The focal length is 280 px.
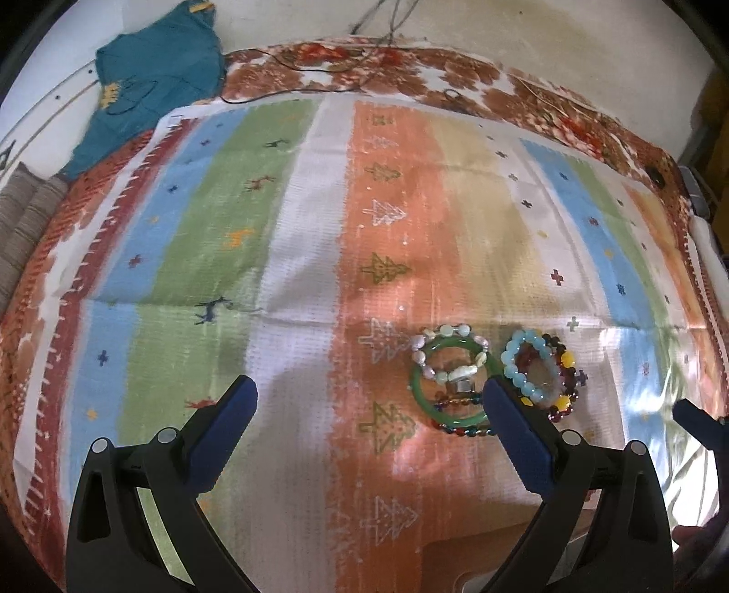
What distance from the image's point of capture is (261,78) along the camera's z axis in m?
0.427

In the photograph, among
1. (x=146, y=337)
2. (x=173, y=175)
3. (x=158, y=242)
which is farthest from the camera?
(x=173, y=175)

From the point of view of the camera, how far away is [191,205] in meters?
0.258

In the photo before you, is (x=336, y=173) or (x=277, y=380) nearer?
(x=277, y=380)

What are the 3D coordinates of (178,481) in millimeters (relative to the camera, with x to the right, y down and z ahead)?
(-47, 45, 46)

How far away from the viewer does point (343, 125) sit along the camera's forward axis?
340mm

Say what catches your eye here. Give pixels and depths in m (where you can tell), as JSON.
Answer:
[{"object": "teal garment", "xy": [151, 82]}, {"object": "green bangle", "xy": [420, 399]}, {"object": "light blue bead bracelet", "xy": [524, 366]}, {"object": "striped cloth", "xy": [320, 254], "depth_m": 0.238}]

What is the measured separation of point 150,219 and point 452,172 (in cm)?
37.6

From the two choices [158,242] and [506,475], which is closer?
[506,475]

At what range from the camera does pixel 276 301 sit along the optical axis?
21.2 cm

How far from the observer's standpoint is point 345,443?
16.9 centimetres

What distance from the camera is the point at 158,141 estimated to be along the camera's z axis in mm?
336

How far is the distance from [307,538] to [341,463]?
2.39 inches

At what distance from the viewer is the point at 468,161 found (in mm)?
333

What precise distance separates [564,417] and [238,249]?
0.328 metres

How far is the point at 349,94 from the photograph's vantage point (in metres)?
0.402

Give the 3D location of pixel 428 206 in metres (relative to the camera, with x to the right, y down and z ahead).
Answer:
(0.062, -0.099, 0.280)

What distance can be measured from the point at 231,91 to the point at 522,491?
75.5 cm
